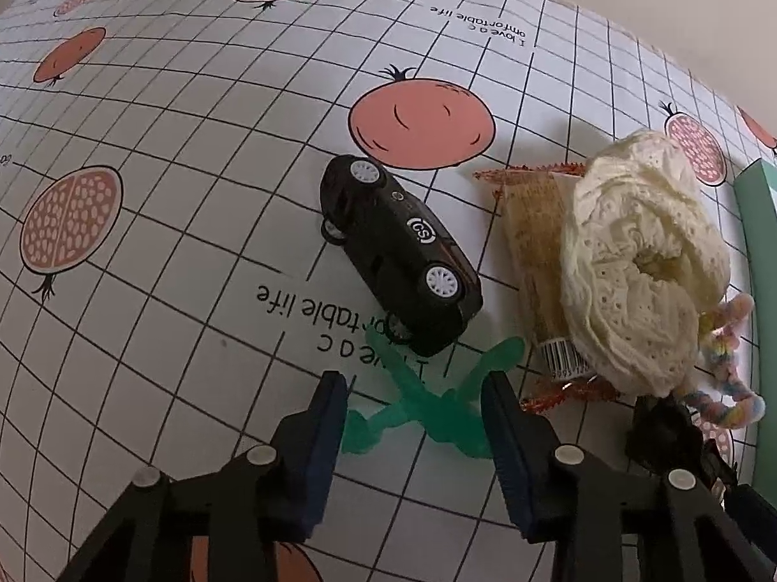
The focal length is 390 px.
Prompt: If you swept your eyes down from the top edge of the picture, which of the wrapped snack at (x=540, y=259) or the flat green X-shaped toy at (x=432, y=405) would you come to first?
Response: the wrapped snack

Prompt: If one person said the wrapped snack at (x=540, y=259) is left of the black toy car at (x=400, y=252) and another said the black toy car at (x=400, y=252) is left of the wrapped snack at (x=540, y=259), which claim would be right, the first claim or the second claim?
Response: the second claim

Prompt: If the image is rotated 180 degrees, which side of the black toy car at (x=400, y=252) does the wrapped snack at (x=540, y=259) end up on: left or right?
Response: left

